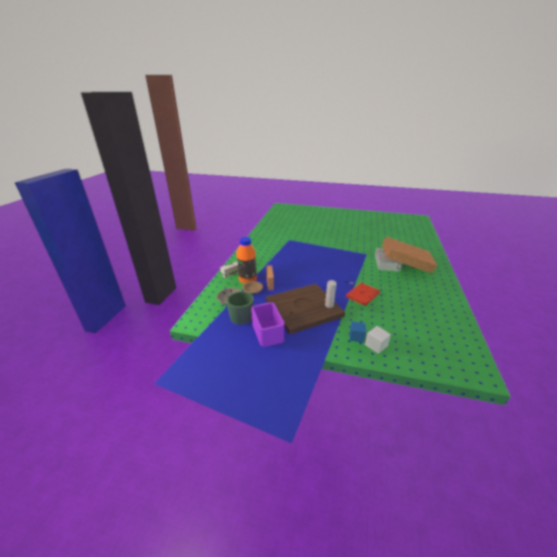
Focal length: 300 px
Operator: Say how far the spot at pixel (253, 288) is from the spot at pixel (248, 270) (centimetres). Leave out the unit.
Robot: 5.3
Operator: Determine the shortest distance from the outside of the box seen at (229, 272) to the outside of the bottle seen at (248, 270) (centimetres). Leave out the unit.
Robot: 1.6
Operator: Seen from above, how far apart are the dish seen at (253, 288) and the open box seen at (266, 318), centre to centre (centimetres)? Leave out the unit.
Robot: 16.8
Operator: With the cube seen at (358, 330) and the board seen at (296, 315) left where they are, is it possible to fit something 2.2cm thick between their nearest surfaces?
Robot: Yes
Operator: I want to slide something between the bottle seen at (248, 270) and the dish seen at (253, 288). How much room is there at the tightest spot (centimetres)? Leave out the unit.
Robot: 1.0
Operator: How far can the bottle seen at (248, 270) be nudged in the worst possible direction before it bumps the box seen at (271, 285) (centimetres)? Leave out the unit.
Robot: 2.9
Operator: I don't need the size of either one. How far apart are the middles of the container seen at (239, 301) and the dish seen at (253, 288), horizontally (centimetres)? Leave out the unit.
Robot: 11.4
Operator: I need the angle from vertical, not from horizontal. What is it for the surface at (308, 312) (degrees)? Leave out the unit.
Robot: 86
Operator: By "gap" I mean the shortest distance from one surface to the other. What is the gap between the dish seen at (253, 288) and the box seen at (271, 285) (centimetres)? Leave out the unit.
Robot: 1.4
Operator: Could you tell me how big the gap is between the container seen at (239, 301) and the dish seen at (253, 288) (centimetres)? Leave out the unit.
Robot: 5.8
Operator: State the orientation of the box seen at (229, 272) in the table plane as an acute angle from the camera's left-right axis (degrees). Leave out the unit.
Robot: 38
